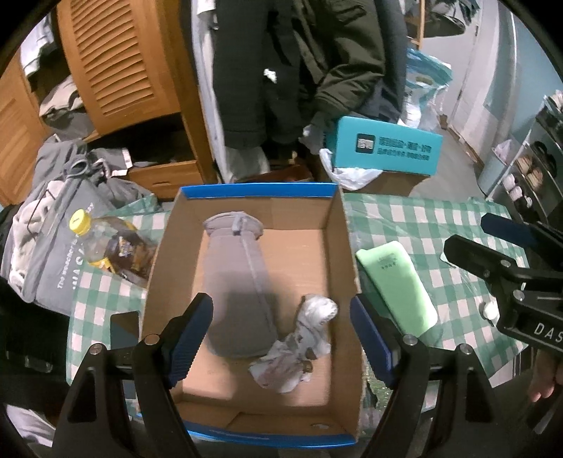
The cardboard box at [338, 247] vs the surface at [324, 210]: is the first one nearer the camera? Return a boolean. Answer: True
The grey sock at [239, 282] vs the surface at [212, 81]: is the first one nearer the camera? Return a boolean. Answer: True
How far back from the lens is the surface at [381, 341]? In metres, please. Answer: The camera is 0.07 metres from the surface at [381, 341].
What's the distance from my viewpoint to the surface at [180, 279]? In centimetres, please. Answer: Approximately 28 centimetres.
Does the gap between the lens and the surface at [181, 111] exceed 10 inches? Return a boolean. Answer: True
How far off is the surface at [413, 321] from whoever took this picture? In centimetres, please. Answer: 28 centimetres from the camera.
